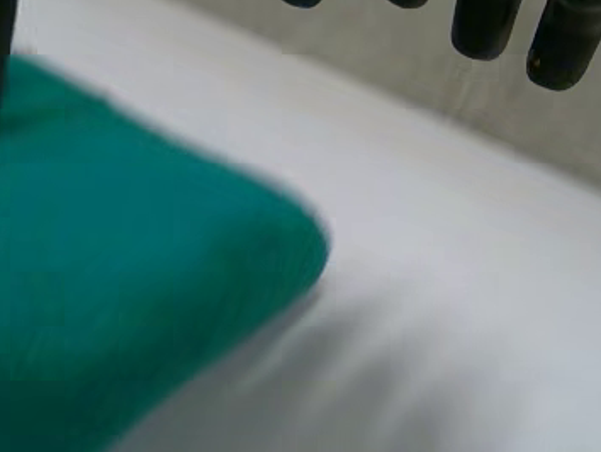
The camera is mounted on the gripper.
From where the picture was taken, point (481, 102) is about 63.4 cm away.
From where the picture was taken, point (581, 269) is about 45.0 cm away.
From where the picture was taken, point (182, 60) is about 62.1 cm away.
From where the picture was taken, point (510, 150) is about 62.1 cm away.
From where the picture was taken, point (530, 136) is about 61.6 cm away.
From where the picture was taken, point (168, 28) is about 69.3 cm away.
